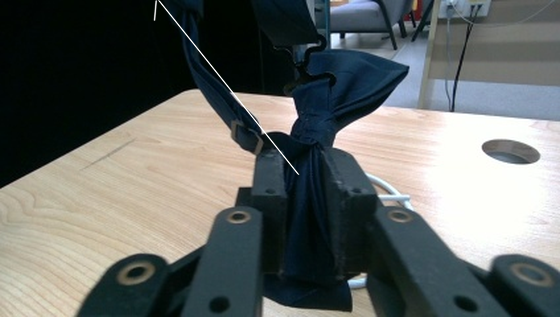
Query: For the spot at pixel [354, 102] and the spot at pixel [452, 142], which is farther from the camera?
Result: The spot at pixel [452, 142] is further away.
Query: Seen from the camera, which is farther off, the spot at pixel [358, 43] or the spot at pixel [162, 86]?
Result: That's the spot at pixel [358, 43].
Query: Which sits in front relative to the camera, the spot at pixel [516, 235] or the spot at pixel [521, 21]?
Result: The spot at pixel [516, 235], I think.
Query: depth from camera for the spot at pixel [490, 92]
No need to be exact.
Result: Looks like 67 inches.
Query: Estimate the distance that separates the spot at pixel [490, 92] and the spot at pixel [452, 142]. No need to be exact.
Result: I get 70 inches.
